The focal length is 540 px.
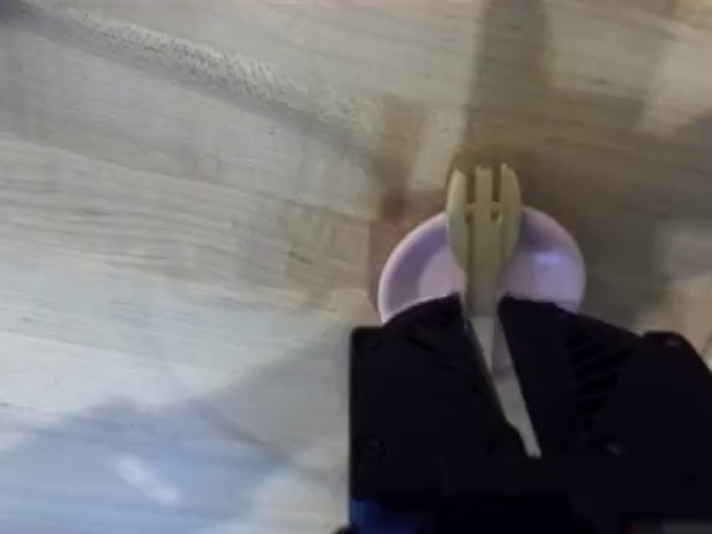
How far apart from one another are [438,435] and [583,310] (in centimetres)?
14.2

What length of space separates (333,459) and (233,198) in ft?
0.49

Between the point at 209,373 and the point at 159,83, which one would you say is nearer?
the point at 159,83

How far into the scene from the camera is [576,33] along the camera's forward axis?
170 mm

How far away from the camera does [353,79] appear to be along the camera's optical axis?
0.581ft

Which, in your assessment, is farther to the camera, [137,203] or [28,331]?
[28,331]

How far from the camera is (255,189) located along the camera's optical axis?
19.8cm

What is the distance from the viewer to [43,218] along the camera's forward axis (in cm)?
20.3

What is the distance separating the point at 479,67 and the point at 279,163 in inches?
2.94

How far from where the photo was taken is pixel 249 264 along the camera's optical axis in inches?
8.45

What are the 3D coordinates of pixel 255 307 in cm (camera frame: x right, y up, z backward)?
(-4.2, -1.7, -22.6)

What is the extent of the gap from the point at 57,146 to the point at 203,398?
12.7 cm

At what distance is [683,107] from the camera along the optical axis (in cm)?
18.2

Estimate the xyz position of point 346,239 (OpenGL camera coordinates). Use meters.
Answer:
(-0.004, 0.011, -0.209)

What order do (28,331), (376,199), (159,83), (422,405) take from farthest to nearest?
(28,331), (376,199), (159,83), (422,405)

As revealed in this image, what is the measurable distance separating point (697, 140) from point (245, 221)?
0.539 ft

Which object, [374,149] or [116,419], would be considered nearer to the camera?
[374,149]

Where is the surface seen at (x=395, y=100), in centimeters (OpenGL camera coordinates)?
(1.3, 5.6, -18.1)

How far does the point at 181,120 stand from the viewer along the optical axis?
18.4 cm

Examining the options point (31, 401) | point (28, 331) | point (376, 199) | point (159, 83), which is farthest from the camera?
point (31, 401)

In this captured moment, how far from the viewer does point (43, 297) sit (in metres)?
0.22

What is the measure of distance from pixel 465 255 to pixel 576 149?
0.05 metres

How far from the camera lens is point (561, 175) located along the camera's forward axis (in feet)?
0.64
